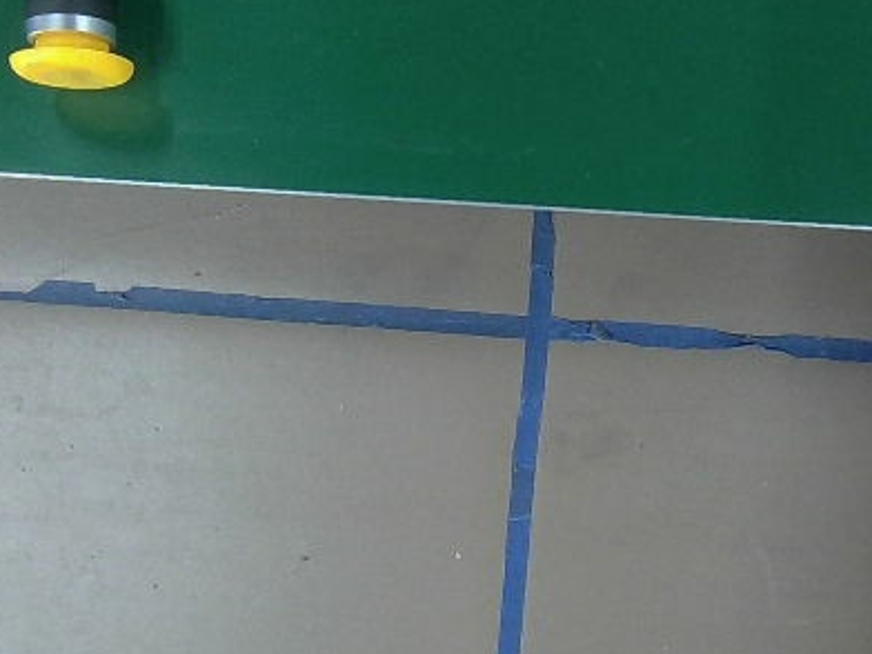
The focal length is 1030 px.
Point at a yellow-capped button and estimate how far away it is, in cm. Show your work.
Position in the image: (63, 58)
Edges: (10, 60), (125, 60)
Apparent size = 125 - 10 = 115 px
Actual size ≈ 3.7 cm
Distance = focal length · actual size / apparent size = 1030 · 3.7 / 115 = 33.1 cm
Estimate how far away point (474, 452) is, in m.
0.452
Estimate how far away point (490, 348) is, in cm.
44.6
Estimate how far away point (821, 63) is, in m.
0.363
